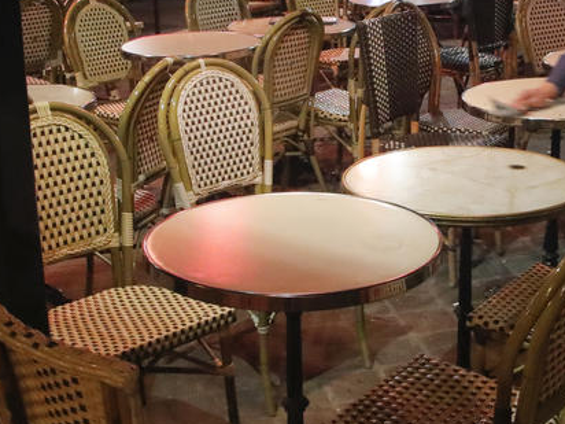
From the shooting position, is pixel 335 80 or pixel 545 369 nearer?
pixel 545 369

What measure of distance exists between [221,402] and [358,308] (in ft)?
2.00

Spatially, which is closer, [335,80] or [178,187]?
[178,187]

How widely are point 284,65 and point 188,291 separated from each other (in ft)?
8.60

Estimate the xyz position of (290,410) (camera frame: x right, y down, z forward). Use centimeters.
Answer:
(2, 47, 255)

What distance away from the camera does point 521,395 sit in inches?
76.8

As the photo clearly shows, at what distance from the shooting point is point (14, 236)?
2275mm

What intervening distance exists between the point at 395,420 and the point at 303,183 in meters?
3.34

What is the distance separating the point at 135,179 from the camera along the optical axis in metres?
3.83

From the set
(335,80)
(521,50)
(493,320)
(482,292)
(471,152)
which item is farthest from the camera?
(335,80)

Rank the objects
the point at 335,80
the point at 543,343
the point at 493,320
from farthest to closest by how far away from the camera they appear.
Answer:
the point at 335,80, the point at 493,320, the point at 543,343

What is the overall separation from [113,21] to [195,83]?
252cm

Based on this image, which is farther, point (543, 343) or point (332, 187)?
point (332, 187)

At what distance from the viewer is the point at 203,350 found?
3.74m

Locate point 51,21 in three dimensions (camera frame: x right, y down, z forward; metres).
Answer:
(-1.28, -1.08, 5.95)

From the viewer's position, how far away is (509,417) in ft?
6.47

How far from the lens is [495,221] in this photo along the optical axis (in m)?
2.64

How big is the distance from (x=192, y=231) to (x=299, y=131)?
2.41 metres

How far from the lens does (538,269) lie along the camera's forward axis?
3080 mm

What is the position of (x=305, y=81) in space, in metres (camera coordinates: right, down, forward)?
(0.11, -0.62, 4.91)

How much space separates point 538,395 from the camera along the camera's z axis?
78.2 inches

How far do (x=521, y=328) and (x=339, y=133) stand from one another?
12.9 ft

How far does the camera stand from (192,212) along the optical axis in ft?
9.10
